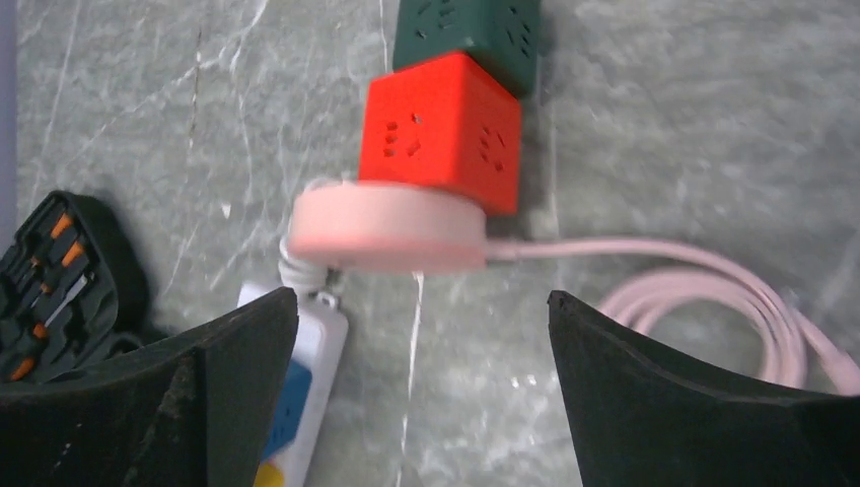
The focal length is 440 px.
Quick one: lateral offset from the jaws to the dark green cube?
26 millimetres to the right.
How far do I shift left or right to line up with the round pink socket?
18 millimetres to the left.
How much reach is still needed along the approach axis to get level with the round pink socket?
Roughly 40 millimetres.
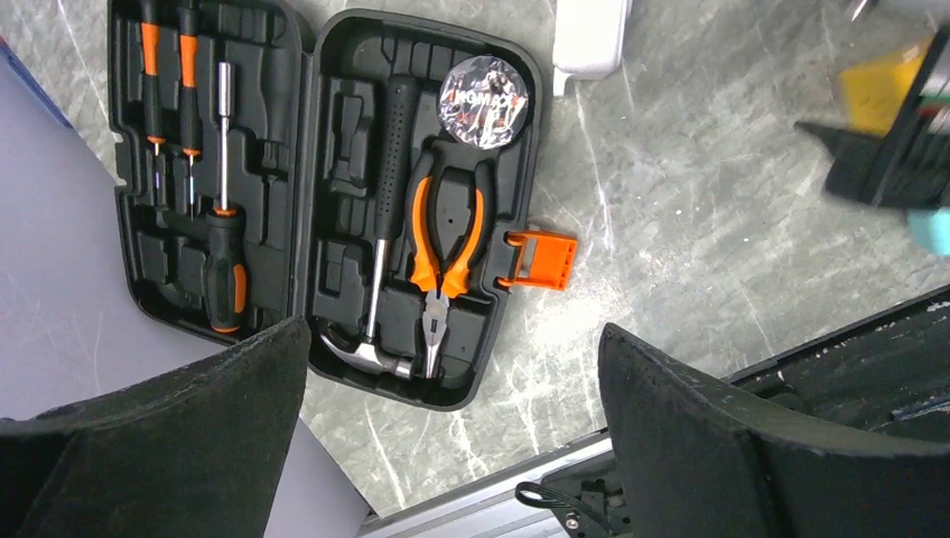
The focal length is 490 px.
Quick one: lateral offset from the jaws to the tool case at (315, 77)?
93 millimetres to the left.
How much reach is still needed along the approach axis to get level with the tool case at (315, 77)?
Roughly 196 millimetres.
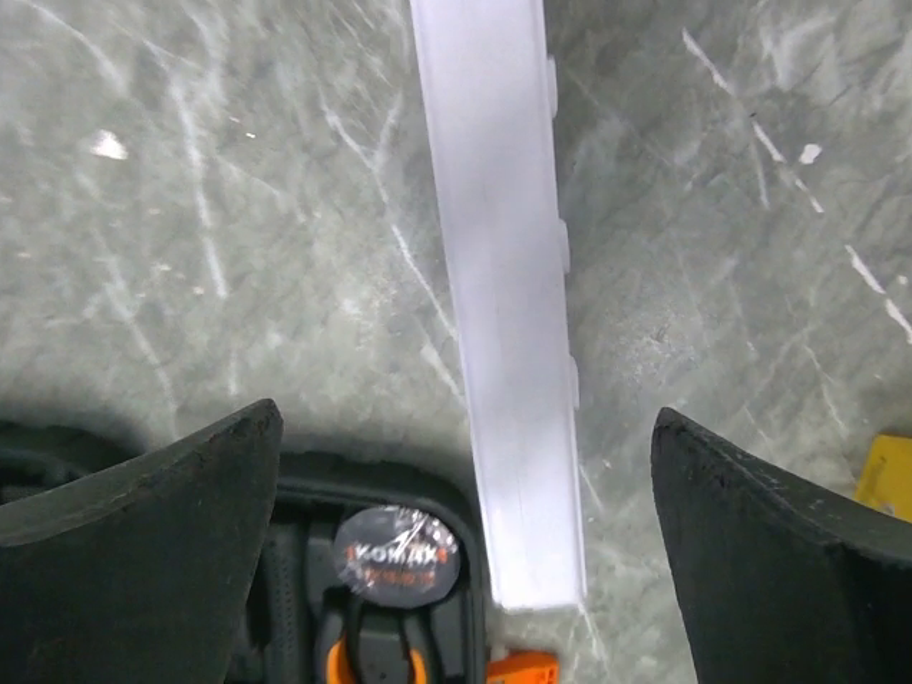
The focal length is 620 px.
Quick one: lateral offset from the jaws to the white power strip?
4 millimetres to the right.
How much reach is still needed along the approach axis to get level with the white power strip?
Roughly 59 millimetres.
